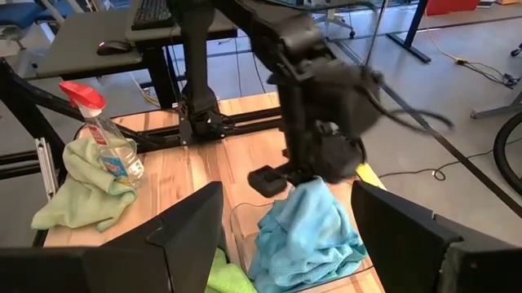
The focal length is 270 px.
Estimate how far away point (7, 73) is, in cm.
51.8
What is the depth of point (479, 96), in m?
2.417
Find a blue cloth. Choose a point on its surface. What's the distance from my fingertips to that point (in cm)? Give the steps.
Where the fingertips would meet: at (291, 191), depth ≈ 10.9 cm
Blue cloth: at (311, 252), depth ≈ 43.3 cm
Forward = object depth − fingertip depth = 43.3 − 10.9 = 32.4 cm
Right of the fingertips ≈ 6.3 cm
Down from the fingertips ≈ 15.7 cm
Total distance = √(forward² + right² + down²) = √(32.4² + 6.3² + 15.7²) = 36.6 cm
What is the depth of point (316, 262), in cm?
43.4
